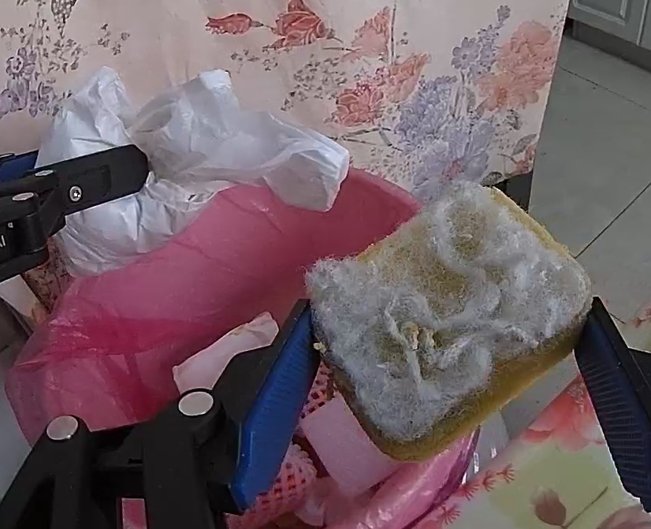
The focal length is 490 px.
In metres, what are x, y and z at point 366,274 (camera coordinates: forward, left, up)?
(0.114, -0.009, -0.002)

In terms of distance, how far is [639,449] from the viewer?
2.55 inches

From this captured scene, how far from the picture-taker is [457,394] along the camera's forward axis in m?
0.10

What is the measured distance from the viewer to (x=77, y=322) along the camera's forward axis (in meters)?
0.26

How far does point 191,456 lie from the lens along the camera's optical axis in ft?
0.23

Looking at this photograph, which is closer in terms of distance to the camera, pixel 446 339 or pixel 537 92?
pixel 446 339

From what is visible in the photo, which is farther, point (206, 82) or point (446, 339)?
point (206, 82)

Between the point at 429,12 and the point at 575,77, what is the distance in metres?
1.38

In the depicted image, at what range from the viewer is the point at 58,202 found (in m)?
0.14

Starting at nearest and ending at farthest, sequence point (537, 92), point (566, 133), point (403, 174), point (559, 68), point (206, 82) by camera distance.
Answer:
point (206, 82) → point (403, 174) → point (537, 92) → point (566, 133) → point (559, 68)

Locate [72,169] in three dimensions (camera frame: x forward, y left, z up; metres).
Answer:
(0.154, 0.091, 0.028)

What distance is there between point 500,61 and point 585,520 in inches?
18.25

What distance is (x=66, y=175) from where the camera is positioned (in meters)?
0.15

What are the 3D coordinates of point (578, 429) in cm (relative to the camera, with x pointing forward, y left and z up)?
(23.0, -13.1, -9.6)

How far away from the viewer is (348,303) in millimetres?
111

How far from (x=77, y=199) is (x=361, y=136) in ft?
1.03

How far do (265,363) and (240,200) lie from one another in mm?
237

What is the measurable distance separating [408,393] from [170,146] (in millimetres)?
117

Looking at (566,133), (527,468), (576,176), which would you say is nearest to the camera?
(527,468)

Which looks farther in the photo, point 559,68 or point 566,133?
point 559,68

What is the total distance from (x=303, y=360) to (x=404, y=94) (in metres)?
0.38

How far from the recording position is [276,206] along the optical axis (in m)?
0.33

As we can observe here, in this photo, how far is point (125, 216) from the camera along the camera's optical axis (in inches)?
7.01
